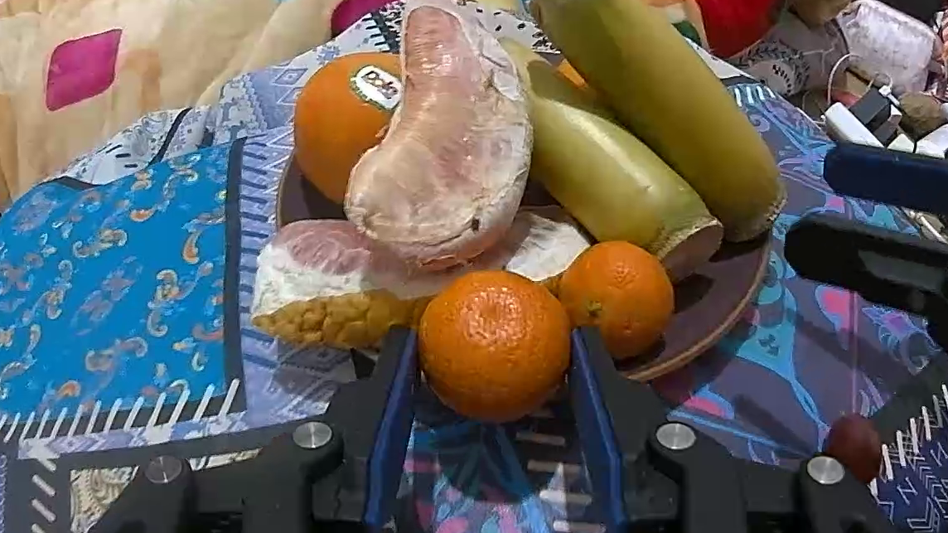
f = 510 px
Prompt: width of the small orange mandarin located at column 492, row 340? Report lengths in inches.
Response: 1.3 inches

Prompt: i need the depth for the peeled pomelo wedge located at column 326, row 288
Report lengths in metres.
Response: 0.134 metres

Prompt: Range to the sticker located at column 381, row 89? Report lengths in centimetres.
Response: 16.0 centimetres

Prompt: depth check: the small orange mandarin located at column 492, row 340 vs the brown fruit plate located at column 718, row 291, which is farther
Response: The brown fruit plate

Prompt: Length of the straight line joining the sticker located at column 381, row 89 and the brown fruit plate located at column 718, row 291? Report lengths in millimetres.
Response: 130 millimetres

